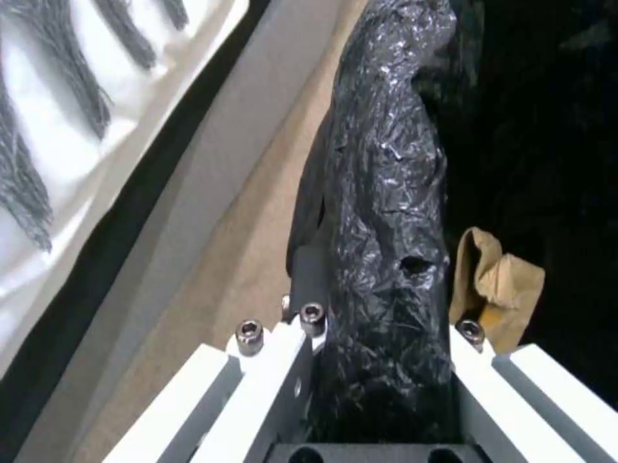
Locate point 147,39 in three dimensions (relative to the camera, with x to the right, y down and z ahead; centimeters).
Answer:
(-15.6, -14.0, 29.7)

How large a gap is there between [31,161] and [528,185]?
34.4cm

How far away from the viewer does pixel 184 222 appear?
1.742 ft

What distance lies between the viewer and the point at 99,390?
1.598 feet

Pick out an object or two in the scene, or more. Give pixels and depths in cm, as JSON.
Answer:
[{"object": "brown crumpled paper bag", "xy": [497, 292], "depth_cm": 21.2}]

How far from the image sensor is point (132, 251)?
46.1 cm

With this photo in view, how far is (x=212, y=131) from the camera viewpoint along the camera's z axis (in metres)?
0.519

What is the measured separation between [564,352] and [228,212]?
54.0cm

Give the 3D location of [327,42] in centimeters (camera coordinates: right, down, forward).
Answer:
(4.1, -36.5, 79.4)

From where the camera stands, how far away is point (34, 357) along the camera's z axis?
306 mm

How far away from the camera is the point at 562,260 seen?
207mm

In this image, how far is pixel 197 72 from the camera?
38.8 cm

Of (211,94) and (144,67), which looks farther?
(211,94)

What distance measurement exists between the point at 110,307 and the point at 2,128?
0.295 m

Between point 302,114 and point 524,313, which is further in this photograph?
point 302,114

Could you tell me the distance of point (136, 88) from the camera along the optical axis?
0.301m

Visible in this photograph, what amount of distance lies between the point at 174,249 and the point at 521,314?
0.491 m

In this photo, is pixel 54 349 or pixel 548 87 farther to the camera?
pixel 54 349
